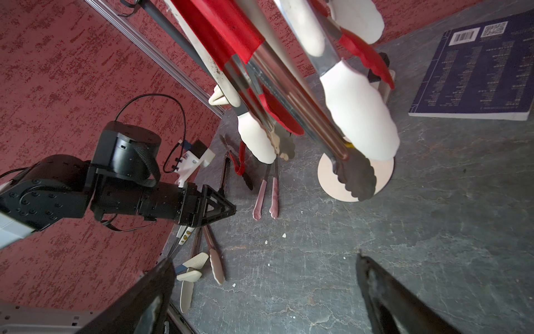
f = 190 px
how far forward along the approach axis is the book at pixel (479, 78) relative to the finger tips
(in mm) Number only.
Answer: 260
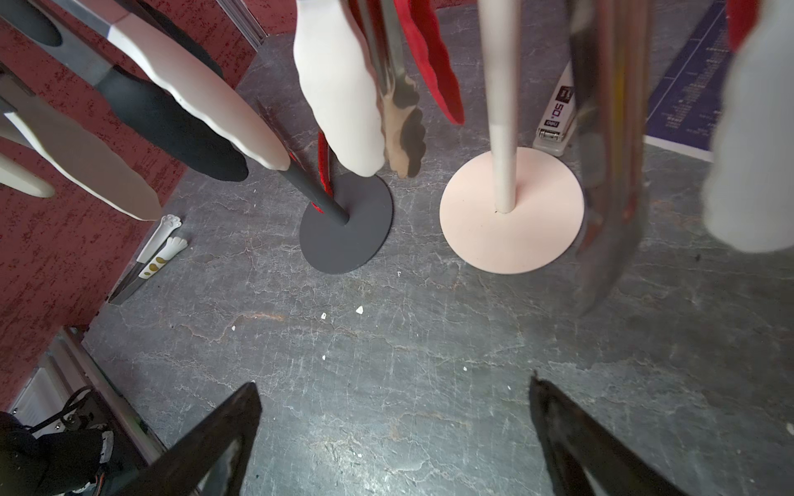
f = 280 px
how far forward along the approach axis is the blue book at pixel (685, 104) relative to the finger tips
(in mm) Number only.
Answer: 228
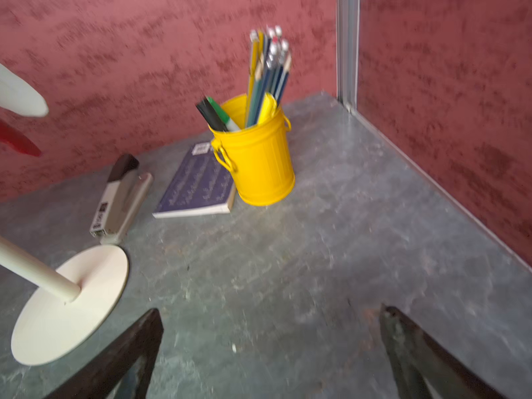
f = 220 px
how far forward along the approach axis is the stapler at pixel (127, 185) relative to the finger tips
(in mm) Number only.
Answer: 281
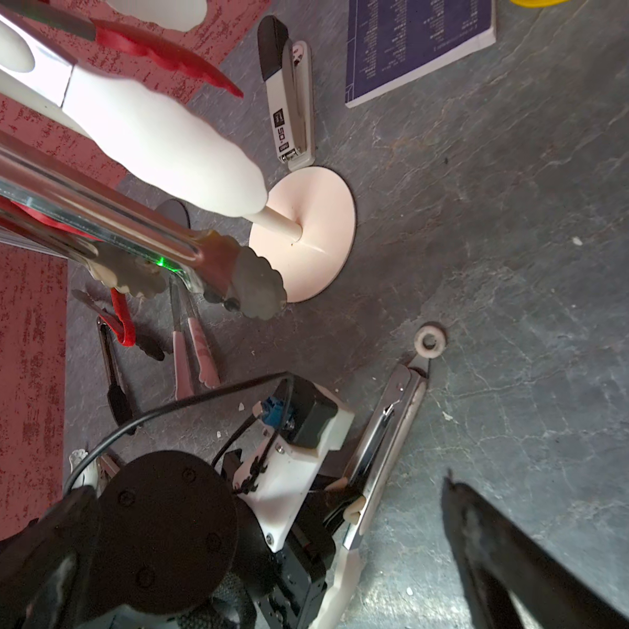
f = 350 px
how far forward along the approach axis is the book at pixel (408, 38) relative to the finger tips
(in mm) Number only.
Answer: 329
